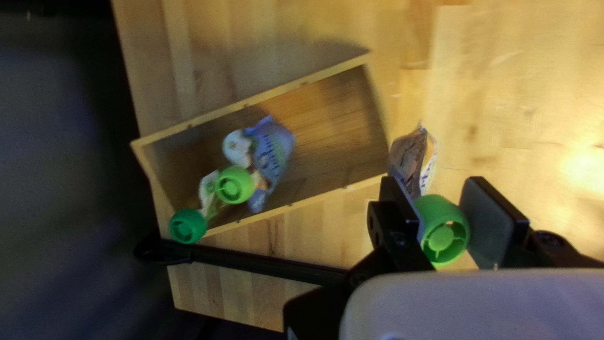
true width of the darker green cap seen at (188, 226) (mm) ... 36
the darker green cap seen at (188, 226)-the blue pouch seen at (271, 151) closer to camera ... darker green cap
